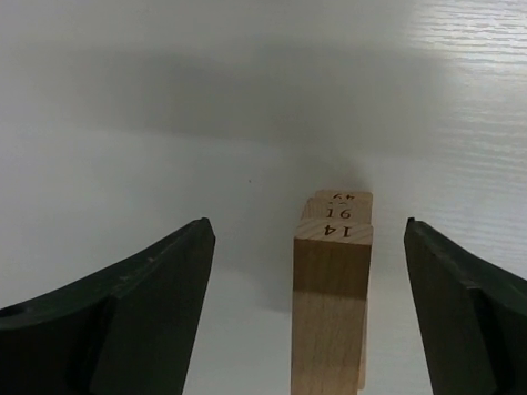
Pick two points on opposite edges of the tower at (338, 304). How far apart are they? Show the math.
Physical size: about 2.4 cm
Edge pixels: (292, 302), (368, 306)
Size in the image = sqrt((368 - 292)^2 + (306 - 302)^2) = 76 px
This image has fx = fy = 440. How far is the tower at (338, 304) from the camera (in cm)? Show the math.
Depth = focal length * physical size / size in the image = 440 * 2.4 / 76 = 13.9 cm
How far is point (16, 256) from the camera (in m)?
0.223
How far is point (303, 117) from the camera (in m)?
0.179
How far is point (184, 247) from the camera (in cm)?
12.0
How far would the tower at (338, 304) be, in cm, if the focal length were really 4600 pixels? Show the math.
Depth = focal length * physical size / size in the image = 4600 * 2.4 / 76 = 145.3 cm
